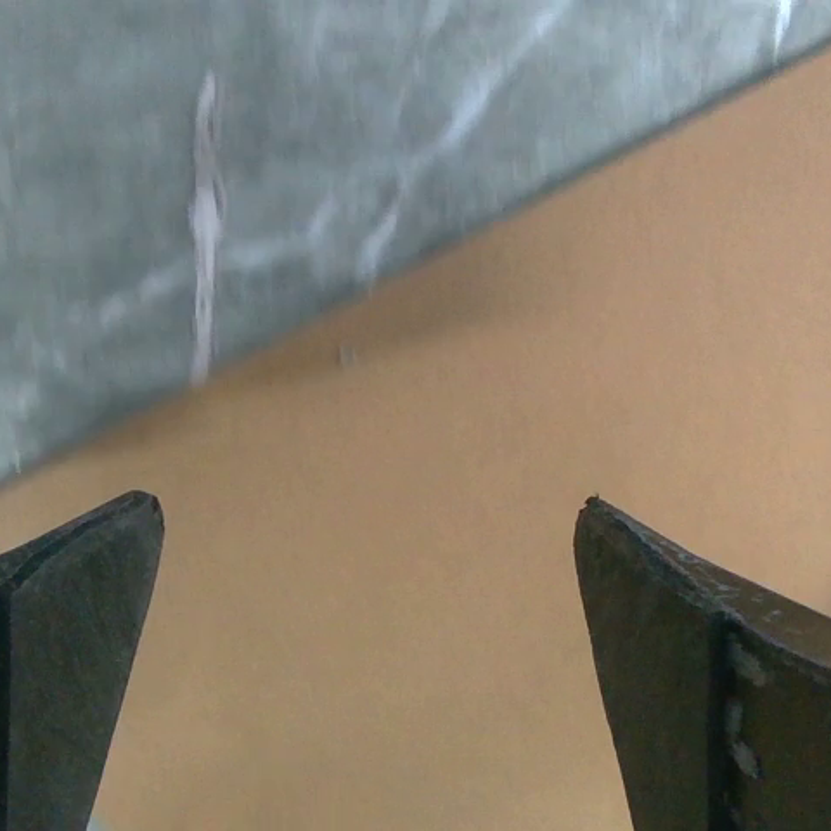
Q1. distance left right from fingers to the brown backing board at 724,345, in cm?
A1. About 11.1 cm to the right, I think.

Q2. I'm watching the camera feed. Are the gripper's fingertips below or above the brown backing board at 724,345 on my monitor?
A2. In the frame, the gripper's fingertips are below the brown backing board at 724,345.

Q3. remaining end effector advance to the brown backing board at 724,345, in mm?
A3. Around 90 mm to go.

